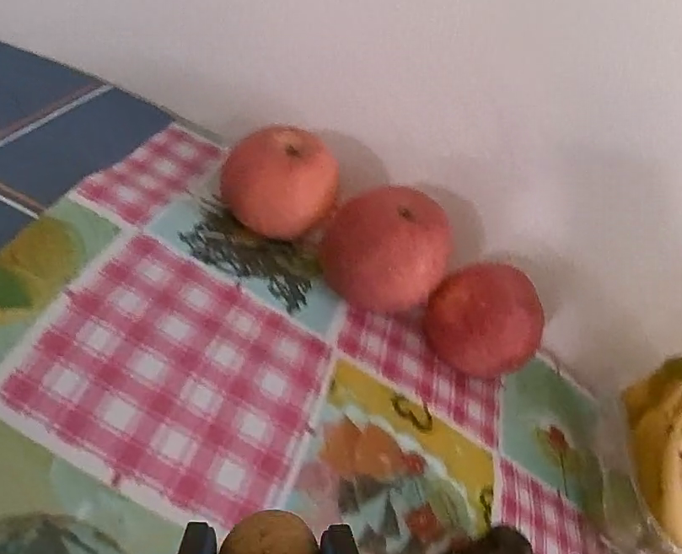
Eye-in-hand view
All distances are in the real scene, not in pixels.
need distance the spot at (356, 519) to the spot at (453, 28)
Answer: 302 mm.
Is the spot at (528, 33) or is the patterned tablecloth near (169, 357) the farther one from the camera?
Answer: The spot at (528, 33).
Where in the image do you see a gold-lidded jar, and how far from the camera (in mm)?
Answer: Not in the image.
Identify whichever of the spot at (4, 480) and the spot at (33, 175) lies farther from the camera.
Answer: The spot at (33, 175).
